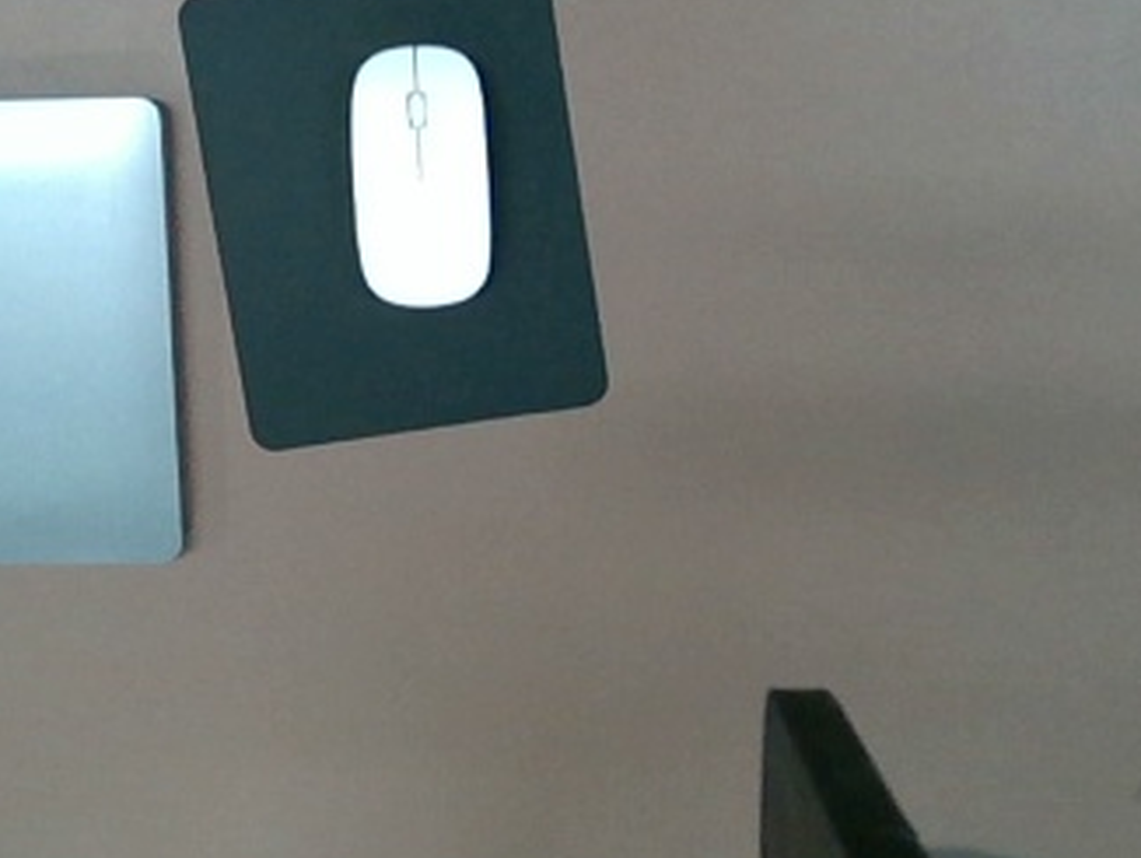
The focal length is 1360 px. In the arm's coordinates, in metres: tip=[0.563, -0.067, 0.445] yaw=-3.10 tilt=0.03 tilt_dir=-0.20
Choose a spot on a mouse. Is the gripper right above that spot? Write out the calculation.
Mouse: at (418, 92)
Going straight down, the gripper lands at: (456, 304)
Gap right in the image ≈ -0.014 m
Gap up in the image ≈ 0.094 m
Image right, in the arm's axes = (cos(yaw), sin(yaw)) = (cos(-3.10), sin(-3.10)) = (-0.999, -0.042)
Image up, in the arm's axes = (-sin(yaw), cos(yaw)) = (0.042, -0.999)
Move = gap right × image right + gap up × image up = -0.014 × (-0.999, -0.042) + 0.094 × (0.042, -0.999) = (0.018, -0.093) m
New position = tip + move = (0.563, -0.067) + (0.018, -0.093) = (0.581, -0.160) m
Distance to move = √(0.018² + (-0.093)²) = 0.095 m
Lined up (within 0.02 m)? 0.095 ≥ 0.02, so no
